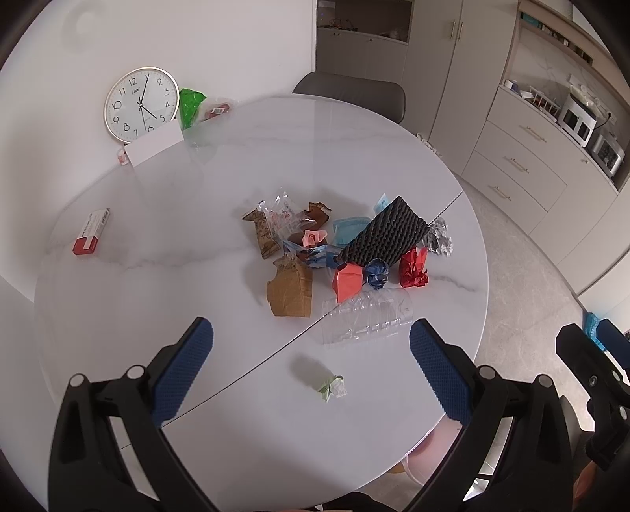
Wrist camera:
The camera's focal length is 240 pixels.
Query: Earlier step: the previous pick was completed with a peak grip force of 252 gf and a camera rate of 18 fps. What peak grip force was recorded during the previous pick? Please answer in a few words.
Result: 252 gf
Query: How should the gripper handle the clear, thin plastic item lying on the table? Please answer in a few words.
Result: Grip gently to avoid crushing it.
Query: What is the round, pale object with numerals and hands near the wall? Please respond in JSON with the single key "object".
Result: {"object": "clock"}
Query: From where this photo was taken, how far away is the grey chair seen at (351, 92) (centimetres)?
Result: It's 80.6 cm away.
Query: how far away is the spot seen at (332, 387) from the clock seen at (141, 104)
Report lengths in centimetres.
Result: It comes to 85.2 cm.
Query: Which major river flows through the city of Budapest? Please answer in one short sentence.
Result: The Danube flows through Budapest.
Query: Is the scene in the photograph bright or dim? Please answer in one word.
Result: Bright
